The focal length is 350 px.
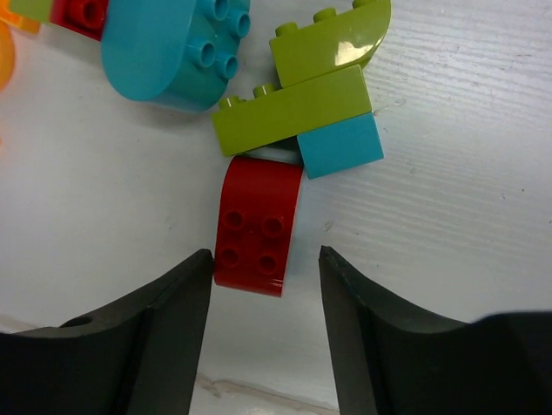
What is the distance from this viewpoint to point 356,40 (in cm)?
13.0

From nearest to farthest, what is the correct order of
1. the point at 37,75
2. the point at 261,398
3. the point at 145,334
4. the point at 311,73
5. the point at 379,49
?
the point at 145,334
the point at 311,73
the point at 379,49
the point at 37,75
the point at 261,398

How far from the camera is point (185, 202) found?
18.4cm

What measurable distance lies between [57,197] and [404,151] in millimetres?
189

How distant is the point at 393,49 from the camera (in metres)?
0.157

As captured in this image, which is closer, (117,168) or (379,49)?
(379,49)

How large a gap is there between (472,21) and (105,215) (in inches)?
8.09

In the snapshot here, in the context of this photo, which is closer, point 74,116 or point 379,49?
point 379,49

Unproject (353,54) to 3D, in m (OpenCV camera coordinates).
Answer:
(0.029, -0.058, 0.131)

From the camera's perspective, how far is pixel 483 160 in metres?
0.162

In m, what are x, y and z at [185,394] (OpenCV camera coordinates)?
(-0.027, 0.056, 0.101)

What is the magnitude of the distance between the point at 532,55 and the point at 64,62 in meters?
0.224

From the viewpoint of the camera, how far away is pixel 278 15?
16.0 centimetres

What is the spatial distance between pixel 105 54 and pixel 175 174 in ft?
0.229

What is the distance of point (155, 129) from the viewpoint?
0.178 meters

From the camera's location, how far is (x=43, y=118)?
18.4 centimetres

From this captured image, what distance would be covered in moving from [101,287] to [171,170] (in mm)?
84

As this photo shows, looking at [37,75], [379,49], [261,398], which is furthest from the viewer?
[261,398]

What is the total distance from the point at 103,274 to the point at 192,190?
7.6 centimetres

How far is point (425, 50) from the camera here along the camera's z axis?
0.155 m

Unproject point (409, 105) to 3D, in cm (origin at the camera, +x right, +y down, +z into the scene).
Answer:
(6.3, -4.8, 16.1)

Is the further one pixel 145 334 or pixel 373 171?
pixel 373 171

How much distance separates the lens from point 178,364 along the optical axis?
9.5 centimetres
